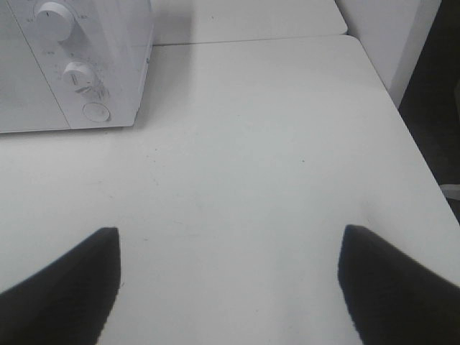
Where would you grab the round knob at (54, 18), its right or left side, to pull it in toward the middle of the image?
Answer: right
If the robot was trying to centre the round knob, did its aim overshoot to the left?
Answer: no
